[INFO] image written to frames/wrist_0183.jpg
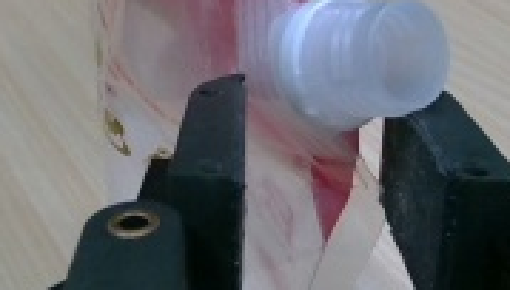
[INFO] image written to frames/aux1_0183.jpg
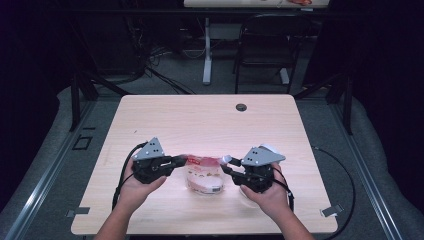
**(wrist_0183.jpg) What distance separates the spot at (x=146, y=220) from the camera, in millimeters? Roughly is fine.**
71 millimeters

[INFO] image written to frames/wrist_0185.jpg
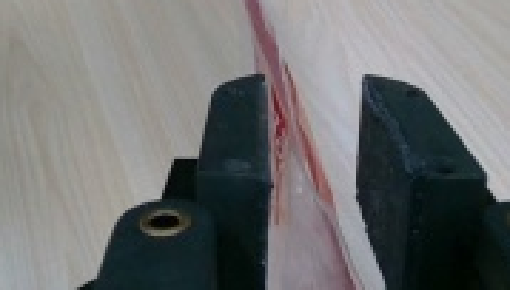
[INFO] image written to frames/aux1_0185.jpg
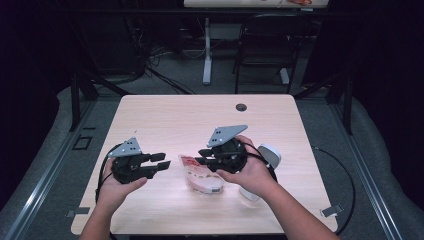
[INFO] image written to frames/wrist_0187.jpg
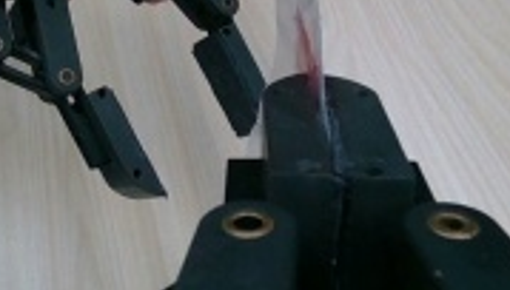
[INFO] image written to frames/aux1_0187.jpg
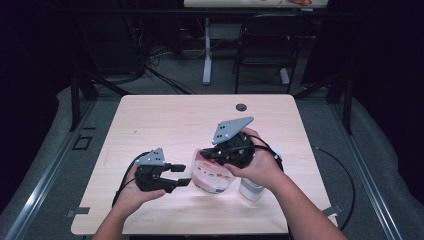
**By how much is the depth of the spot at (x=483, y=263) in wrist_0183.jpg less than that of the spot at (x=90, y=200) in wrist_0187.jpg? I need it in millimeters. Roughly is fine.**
271 millimeters

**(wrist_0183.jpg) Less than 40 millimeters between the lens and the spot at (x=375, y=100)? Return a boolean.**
False

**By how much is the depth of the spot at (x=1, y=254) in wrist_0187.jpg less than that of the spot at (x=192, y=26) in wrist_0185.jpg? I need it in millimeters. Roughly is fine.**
58 millimeters

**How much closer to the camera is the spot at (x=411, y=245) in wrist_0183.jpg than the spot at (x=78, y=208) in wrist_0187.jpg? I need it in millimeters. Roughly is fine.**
257 millimeters

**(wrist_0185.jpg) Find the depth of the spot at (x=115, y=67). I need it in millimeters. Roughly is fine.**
371 millimeters

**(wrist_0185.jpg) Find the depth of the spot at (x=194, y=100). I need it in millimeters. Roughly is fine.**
361 millimeters

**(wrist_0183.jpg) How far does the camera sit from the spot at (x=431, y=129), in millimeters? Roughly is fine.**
84 millimeters

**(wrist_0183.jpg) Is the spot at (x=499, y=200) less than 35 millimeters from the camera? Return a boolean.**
False

